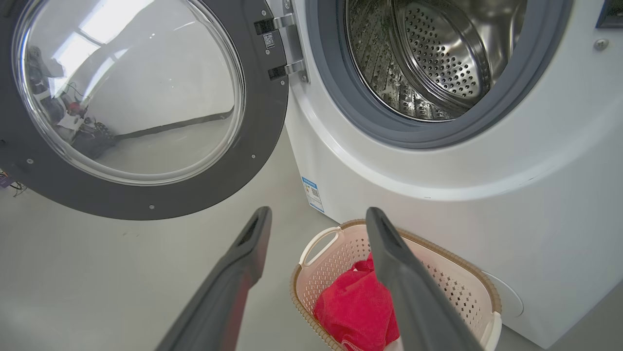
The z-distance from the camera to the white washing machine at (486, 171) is 30.4 centimeters.
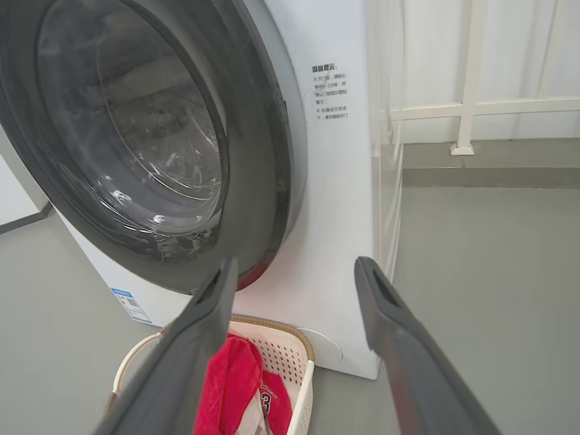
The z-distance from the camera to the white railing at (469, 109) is 106.0 centimeters.
